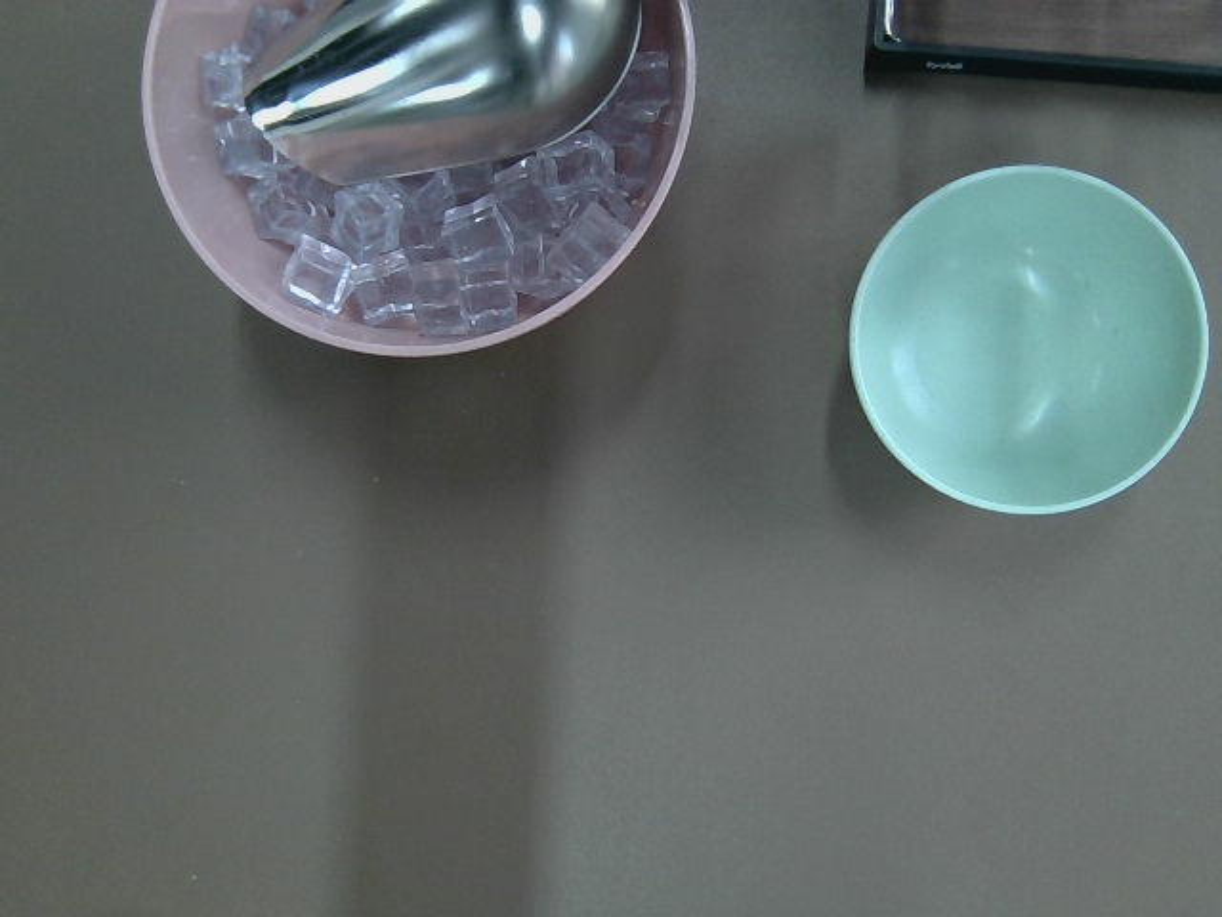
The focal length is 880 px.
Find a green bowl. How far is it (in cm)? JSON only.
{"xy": [1028, 329], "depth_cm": 38.9}
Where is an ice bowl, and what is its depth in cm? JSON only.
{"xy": [205, 201], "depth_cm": 34.0}
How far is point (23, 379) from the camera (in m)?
0.421
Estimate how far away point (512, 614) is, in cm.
40.7
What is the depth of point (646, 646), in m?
0.404
